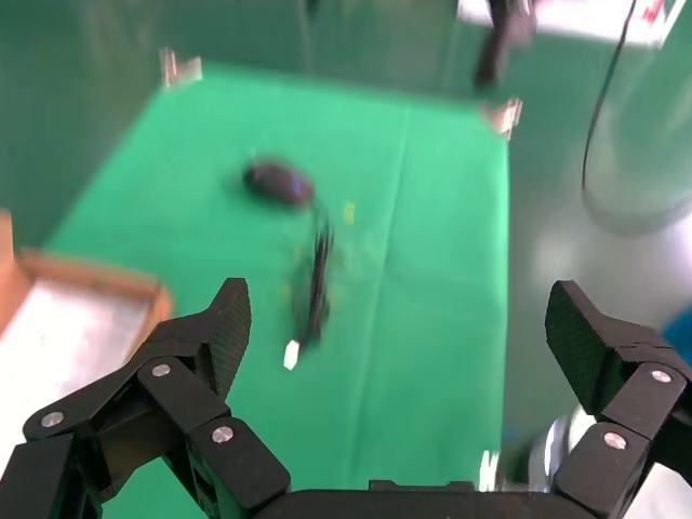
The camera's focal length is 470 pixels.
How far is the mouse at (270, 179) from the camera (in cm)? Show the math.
Physical size ≈ 10.0 cm
Opposite edges: (244, 170), (312, 194)
Apparent size = √((312 - 244)² + (194 - 170)²) = 72 px
Depth = focal length · physical size / apparent size = 470 · 10.0 / 72 = 65.3 cm
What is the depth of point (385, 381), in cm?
51.2
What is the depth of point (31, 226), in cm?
60.7
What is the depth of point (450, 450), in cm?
47.5
